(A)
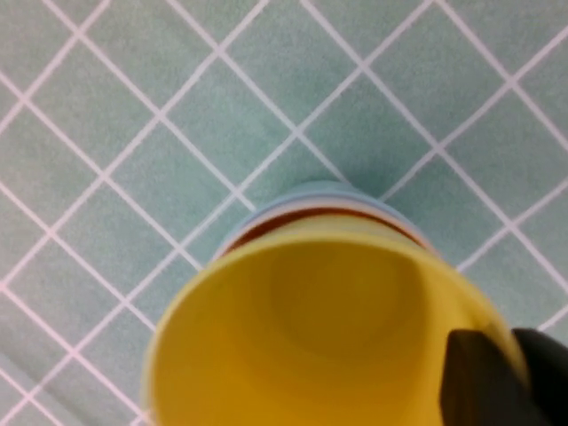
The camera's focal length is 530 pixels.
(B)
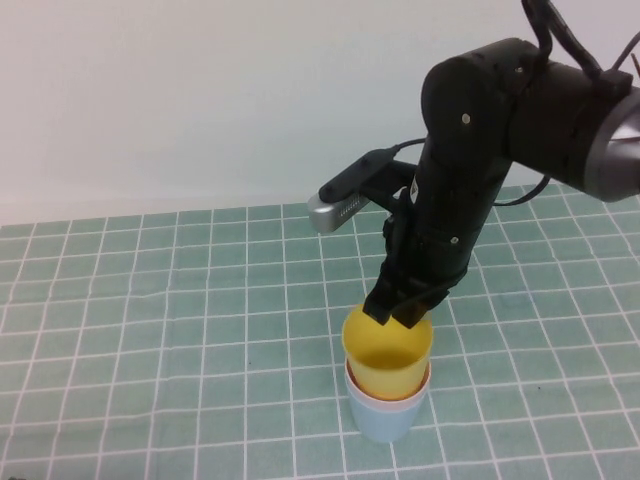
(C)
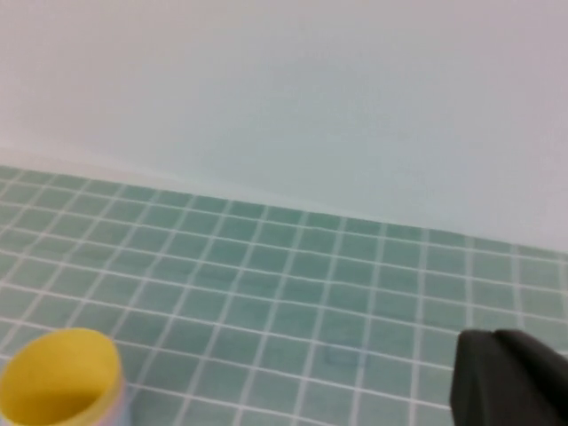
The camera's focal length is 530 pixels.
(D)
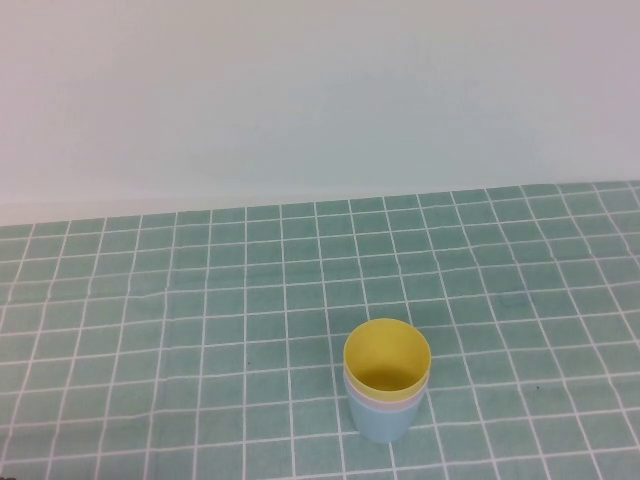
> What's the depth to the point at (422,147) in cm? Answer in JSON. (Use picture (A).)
{"value_cm": 25.2}
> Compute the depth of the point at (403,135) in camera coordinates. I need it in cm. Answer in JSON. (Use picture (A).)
{"value_cm": 25.2}
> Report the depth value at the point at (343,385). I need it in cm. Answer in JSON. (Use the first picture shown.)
{"value_cm": 18.1}
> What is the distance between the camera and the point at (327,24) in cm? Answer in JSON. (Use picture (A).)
{"value_cm": 24.4}
